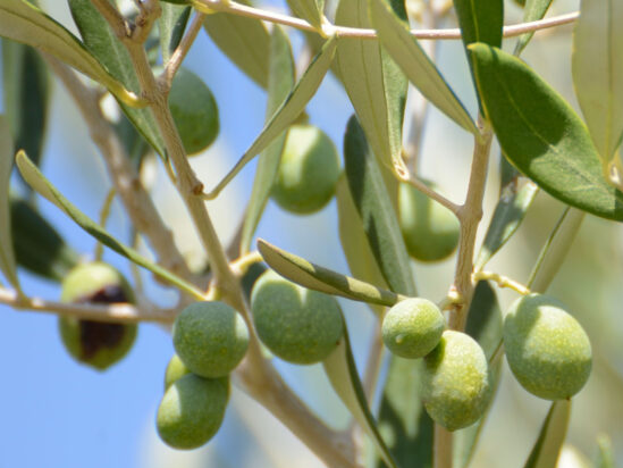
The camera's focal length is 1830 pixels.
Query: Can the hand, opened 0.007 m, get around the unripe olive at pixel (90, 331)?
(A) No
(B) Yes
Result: A
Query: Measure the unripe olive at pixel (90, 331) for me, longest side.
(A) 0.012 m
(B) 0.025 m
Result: B
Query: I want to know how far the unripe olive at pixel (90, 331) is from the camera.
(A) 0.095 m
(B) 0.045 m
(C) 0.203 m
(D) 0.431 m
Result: D
